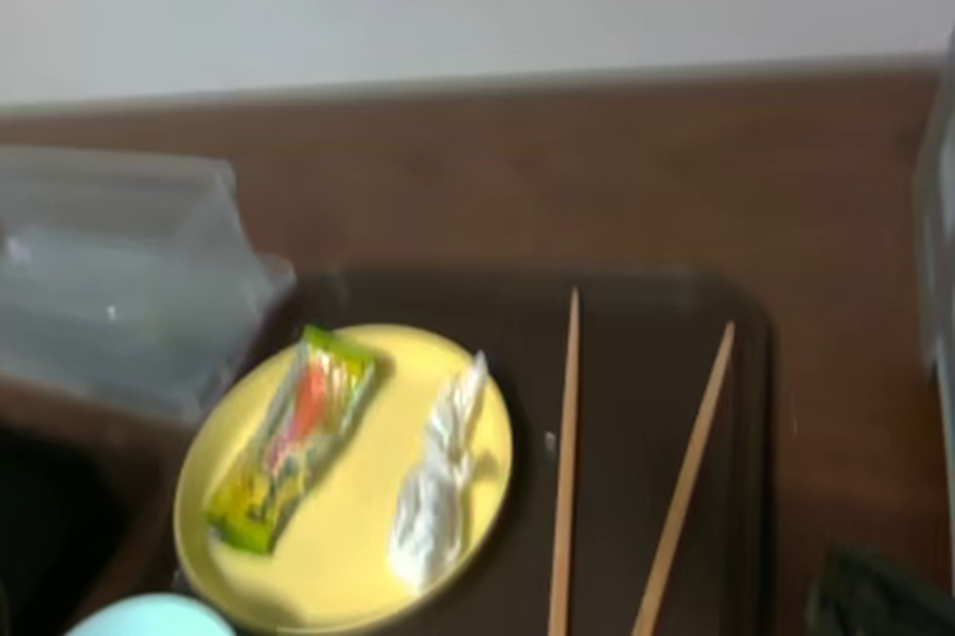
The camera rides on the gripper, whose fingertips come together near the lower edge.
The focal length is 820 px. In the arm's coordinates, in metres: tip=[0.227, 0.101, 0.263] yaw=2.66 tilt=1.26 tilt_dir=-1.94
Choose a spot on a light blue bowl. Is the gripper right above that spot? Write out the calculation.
Light blue bowl: at (154, 629)
Spot straight below the gripper: below the picture
Error right in the picture ≈ -0.189 m
Error up in the picture ≈ 0.128 m
Picture right, in the arm's axes = (cos(yaw), sin(yaw)) = (cos(2.66), sin(2.66)) = (-0.886, 0.463)
Picture up, in the arm's axes = (-sin(yaw), cos(yaw)) = (-0.463, -0.886)
Move = error right × picture right + error up × picture up = -0.189 × (-0.886, 0.463) + 0.128 × (-0.463, -0.886) = (0.108, -0.201) m
Target = tip + move = (0.227, 0.101) + (0.108, -0.201) = (0.335, -0.100) m
Distance to move = √(0.108² + (-0.201)²) = 0.228 m
Lined up (within 0.02 m)? 0.228 ≥ 0.02, so no
